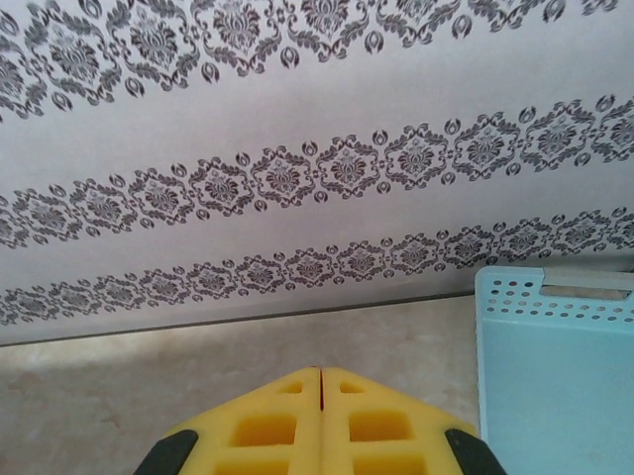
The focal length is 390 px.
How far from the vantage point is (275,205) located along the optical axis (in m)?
0.379

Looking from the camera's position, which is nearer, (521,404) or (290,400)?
(290,400)

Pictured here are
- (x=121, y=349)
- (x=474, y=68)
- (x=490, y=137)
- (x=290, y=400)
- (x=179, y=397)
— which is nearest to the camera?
(x=290, y=400)

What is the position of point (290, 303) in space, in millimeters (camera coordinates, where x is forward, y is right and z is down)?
(497, -34, 78)

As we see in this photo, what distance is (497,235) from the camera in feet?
1.374

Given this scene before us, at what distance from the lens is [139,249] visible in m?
0.420

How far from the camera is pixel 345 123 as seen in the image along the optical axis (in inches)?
12.39

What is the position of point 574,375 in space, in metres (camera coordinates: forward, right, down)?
(0.387, 0.258, 0.135)

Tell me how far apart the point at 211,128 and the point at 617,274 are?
39.5 cm

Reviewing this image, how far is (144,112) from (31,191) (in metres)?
0.150

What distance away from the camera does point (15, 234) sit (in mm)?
396

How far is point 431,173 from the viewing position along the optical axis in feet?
1.164

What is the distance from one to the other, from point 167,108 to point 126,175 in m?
0.084

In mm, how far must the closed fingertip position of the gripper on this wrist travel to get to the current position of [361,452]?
36

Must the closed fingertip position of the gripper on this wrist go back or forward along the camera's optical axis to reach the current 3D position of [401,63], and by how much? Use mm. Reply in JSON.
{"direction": "forward", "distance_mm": 187}

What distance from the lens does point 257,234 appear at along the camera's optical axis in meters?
0.407

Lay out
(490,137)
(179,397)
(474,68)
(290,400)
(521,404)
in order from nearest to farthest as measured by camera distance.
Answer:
(290,400)
(474,68)
(490,137)
(521,404)
(179,397)

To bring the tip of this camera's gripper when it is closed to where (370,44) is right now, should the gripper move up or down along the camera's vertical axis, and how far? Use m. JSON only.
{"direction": "up", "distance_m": 0.173}

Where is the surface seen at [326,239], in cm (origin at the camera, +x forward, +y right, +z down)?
(41.7, 1.0, -0.2)

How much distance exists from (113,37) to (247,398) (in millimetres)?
280

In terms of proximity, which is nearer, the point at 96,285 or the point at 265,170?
the point at 265,170

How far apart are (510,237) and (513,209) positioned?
4.2 cm

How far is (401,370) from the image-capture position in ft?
1.392

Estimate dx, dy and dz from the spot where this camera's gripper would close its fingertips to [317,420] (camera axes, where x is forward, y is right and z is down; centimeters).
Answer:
(-2.6, -0.1, -0.5)

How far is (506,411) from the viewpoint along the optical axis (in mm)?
377

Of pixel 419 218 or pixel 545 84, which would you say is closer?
pixel 545 84

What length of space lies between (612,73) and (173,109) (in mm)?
333
